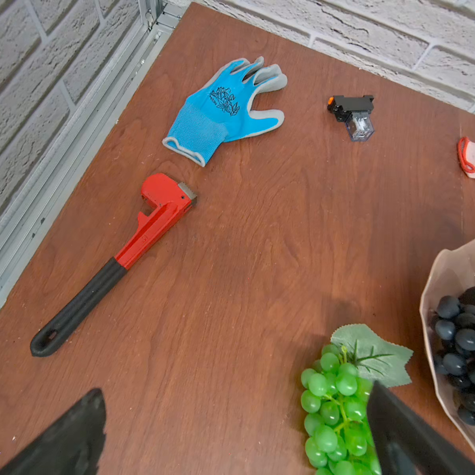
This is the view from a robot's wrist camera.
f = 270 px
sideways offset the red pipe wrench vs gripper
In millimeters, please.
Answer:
Left by 84 mm
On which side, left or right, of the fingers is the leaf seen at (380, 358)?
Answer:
Right
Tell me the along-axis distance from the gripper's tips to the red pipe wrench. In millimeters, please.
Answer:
248 mm
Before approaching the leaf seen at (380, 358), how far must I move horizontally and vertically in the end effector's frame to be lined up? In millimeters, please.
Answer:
Right by 142 mm, down by 130 mm
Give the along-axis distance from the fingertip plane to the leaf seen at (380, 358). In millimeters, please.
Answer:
128 mm
